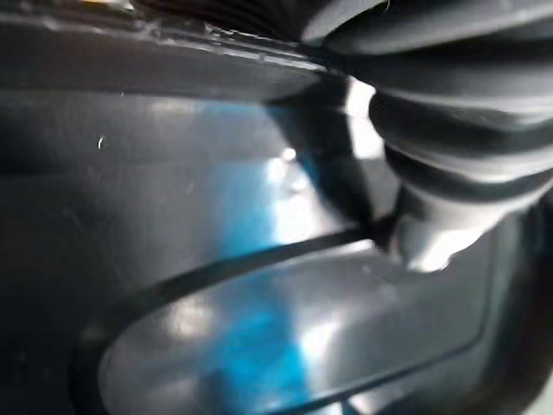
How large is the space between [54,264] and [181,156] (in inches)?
1.78

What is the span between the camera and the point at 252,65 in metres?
0.07

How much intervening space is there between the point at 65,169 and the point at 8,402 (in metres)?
0.07

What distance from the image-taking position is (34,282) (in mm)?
70

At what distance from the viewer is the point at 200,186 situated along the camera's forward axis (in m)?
0.08

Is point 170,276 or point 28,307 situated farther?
point 170,276

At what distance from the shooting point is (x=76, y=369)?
0.288 feet

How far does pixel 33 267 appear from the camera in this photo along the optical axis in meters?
0.07

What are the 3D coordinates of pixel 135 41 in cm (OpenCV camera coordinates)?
(-3.5, -4.0, 6.1)

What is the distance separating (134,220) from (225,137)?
0.04 m

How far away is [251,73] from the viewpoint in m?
0.07

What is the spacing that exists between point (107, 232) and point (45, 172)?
0.02m

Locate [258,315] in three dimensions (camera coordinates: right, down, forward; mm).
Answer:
(-12, 46, 120)

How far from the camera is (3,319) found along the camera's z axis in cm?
6.6

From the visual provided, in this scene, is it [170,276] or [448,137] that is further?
[170,276]

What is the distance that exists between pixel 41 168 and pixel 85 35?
34 mm

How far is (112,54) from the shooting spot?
0.06 m

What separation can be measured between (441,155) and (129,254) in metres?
0.09

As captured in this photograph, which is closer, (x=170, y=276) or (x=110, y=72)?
(x=110, y=72)

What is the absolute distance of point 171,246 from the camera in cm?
9.1

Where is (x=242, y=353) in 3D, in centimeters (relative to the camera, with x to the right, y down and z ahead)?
(-2.0, 6.5, 12.3)
